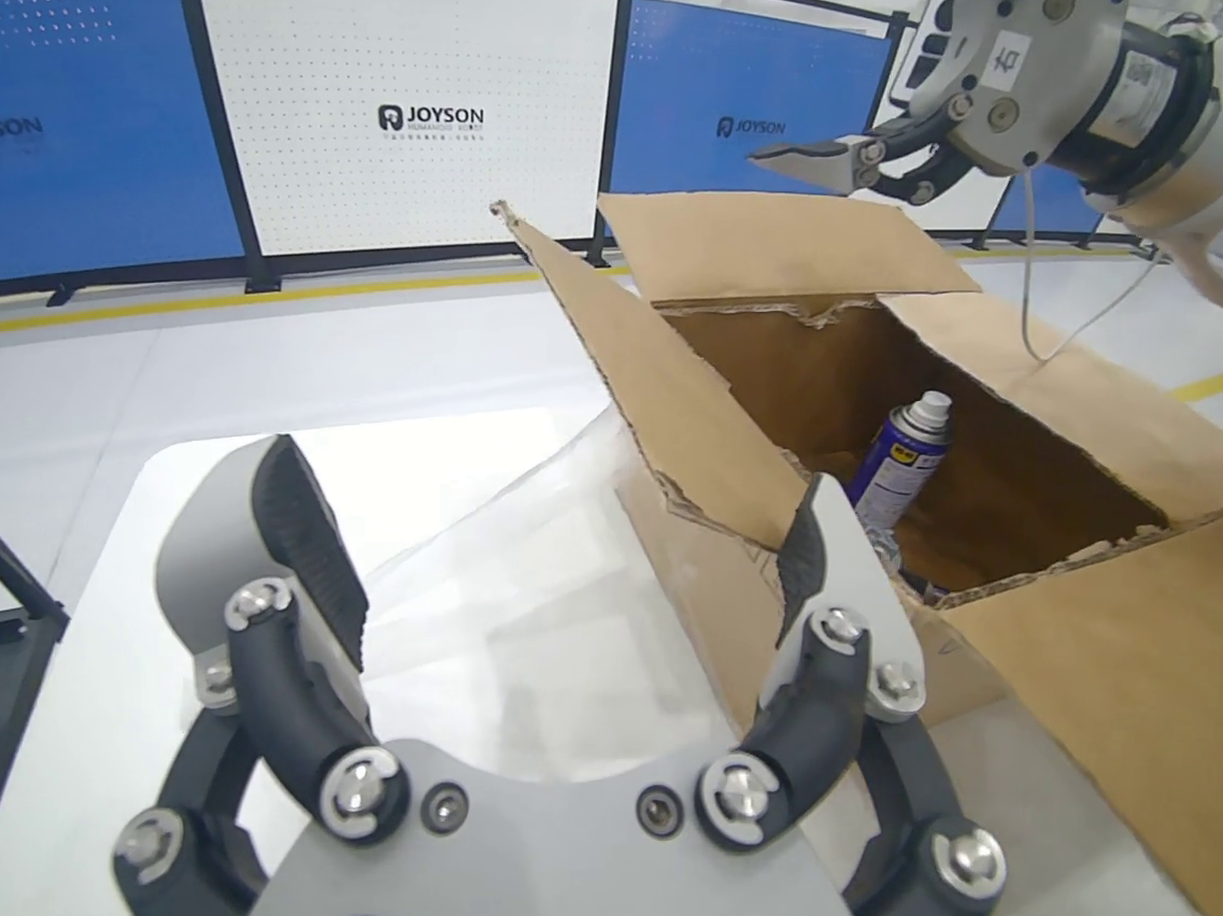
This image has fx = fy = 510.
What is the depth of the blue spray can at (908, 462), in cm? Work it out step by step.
Actual size: about 4.3 cm
Edge pixels: (875, 438), (928, 476)
Apparent size = sqrt((928 - 875)^2 + (476 - 438)^2) = 65 px
Depth = focal length * actual size / apparent size = 510 * 4.3 / 65 = 33.7 cm
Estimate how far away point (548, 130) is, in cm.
207.5
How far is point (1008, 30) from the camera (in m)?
0.17
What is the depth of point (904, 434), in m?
0.35
